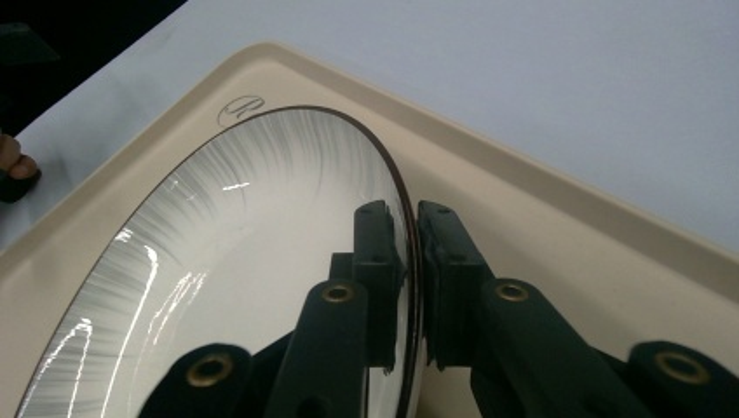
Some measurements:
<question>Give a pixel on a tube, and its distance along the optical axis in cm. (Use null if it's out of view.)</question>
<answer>null</answer>
